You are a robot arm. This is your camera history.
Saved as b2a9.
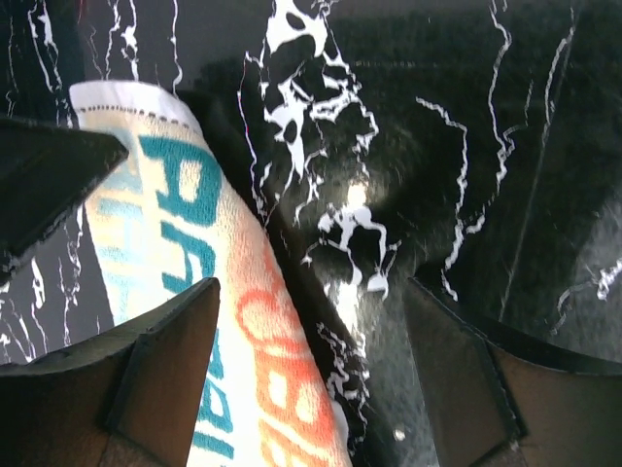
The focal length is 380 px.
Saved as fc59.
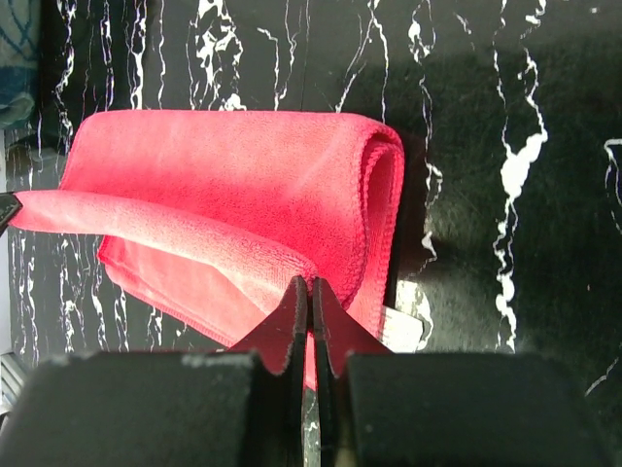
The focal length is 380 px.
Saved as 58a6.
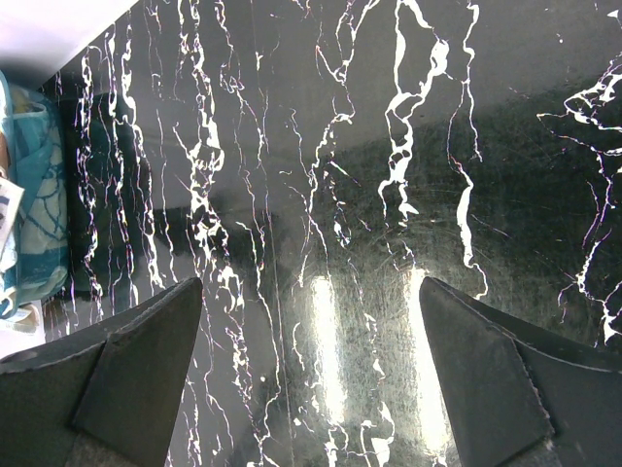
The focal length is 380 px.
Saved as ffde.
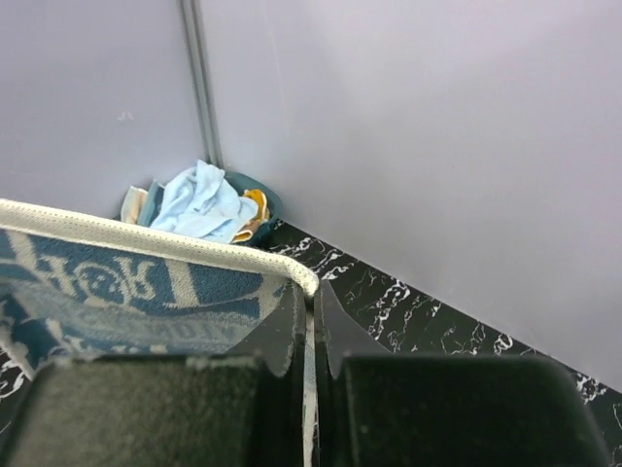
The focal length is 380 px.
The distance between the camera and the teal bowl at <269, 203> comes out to 87.0 cm.
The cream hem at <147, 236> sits 13.8 cm from the camera.
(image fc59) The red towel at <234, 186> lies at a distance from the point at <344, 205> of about 7.4 cm.
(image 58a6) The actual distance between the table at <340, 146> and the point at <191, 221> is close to 19.3 cm.
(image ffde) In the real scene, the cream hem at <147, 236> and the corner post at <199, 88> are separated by 78.6 cm, point to point.
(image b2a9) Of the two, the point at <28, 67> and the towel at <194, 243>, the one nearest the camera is the towel at <194, 243>.
